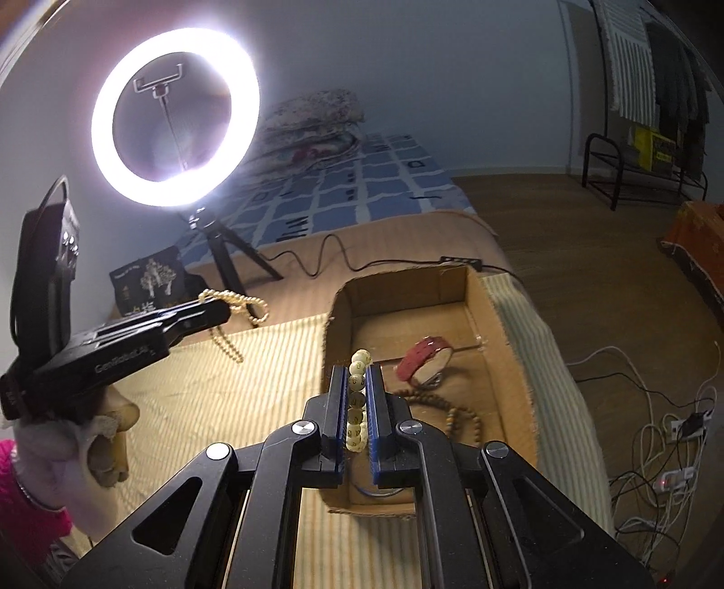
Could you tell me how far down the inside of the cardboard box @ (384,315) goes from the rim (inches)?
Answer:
2.3
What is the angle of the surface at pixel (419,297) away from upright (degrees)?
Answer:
10
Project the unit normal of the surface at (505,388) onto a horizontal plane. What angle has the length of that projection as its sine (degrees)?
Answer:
81
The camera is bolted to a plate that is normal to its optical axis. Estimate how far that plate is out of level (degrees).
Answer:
50
